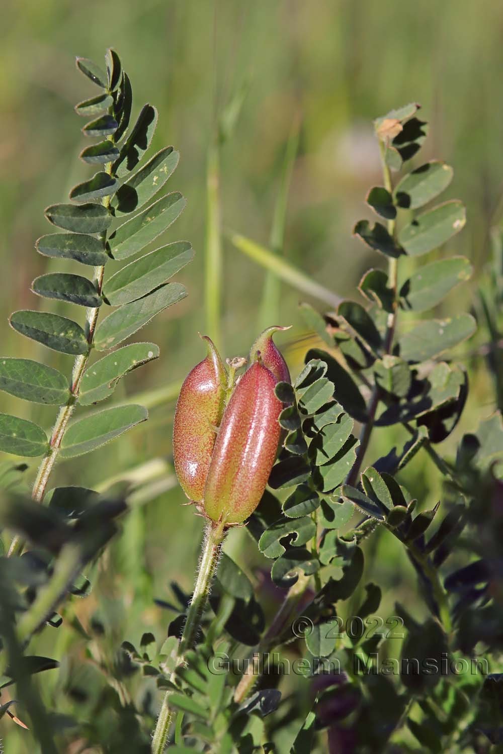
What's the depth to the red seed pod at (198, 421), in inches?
Roughly 7.2 inches.
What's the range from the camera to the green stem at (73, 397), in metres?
Roughly 0.199 metres.
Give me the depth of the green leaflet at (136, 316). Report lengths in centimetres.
Roughly 19.9 centimetres.
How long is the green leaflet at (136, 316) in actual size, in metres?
Roughly 0.017 metres.
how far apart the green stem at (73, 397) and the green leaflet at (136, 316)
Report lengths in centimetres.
Roughly 1.6 centimetres.
